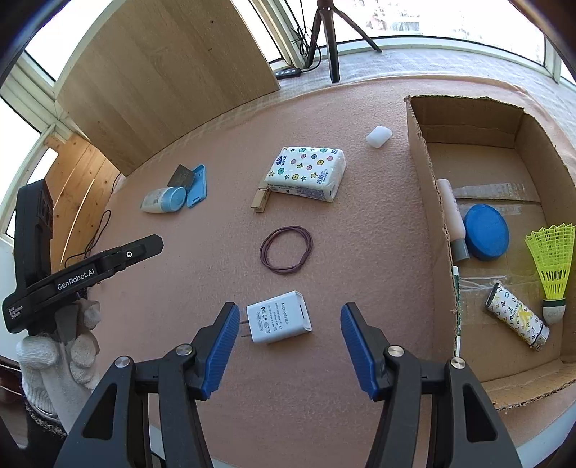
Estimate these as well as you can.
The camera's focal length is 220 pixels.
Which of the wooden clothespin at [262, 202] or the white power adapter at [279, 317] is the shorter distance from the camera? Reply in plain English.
That would be the white power adapter.
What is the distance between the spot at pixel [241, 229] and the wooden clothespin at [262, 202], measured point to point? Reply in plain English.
Somewhere around 0.04 metres.
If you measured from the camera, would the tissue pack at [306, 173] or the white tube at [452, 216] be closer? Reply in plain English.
The white tube is the nearer one.
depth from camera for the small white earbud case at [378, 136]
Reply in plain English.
Roughly 0.21 metres from the viewpoint.
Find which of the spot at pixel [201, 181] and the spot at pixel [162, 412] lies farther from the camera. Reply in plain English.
The spot at pixel [201, 181] is the farther one.
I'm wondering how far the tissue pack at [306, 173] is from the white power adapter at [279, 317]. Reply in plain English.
Just about 0.13 metres.
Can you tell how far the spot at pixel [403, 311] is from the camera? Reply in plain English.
It's 0.15 metres away.
